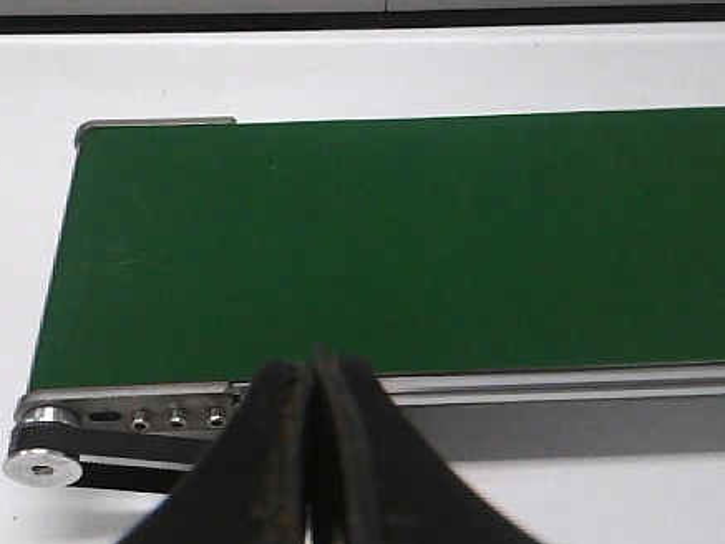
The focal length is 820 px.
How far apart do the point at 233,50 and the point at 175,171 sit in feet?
0.66

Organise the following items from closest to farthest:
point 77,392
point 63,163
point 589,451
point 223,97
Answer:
point 77,392 < point 589,451 < point 63,163 < point 223,97

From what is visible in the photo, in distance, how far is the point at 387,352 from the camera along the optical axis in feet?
1.06

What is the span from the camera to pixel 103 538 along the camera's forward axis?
34.1 centimetres

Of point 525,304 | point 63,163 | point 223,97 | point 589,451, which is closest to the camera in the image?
point 525,304

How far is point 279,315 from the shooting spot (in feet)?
1.09

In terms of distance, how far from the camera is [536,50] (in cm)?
57.1

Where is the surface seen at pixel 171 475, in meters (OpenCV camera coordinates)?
(-0.073, 0.077, 0.312)

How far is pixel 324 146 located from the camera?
399mm

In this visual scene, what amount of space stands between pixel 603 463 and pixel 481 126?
16.8 centimetres

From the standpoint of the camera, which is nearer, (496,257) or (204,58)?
(496,257)

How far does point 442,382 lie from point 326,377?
0.22 m

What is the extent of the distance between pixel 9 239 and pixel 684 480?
1.160 feet

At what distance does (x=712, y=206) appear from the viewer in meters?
0.39

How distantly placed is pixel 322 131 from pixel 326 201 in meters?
0.05

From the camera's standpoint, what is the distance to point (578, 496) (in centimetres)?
36.6

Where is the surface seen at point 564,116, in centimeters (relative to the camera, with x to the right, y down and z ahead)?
(10.2, -7.9, 42.1)

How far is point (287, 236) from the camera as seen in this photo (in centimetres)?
36.1

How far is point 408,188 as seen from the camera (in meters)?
0.38

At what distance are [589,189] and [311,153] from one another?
0.433 feet

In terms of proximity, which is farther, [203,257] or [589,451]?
[589,451]

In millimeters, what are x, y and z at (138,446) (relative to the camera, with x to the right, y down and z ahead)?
(-82, 64, 300)

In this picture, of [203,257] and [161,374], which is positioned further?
[203,257]
